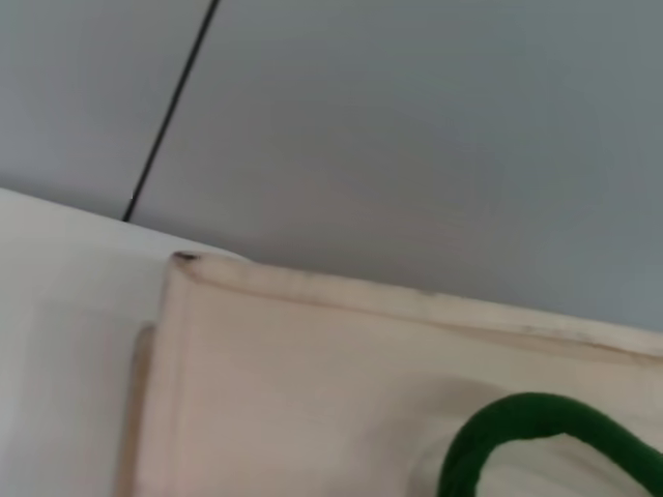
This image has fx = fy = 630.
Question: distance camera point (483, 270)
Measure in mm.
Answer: 340

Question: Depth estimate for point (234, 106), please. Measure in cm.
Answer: 29.5

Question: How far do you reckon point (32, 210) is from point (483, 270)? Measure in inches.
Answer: 8.9

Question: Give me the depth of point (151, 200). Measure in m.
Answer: 0.311

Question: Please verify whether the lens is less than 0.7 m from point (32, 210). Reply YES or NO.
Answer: YES.

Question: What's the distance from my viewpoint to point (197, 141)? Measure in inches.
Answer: 11.8

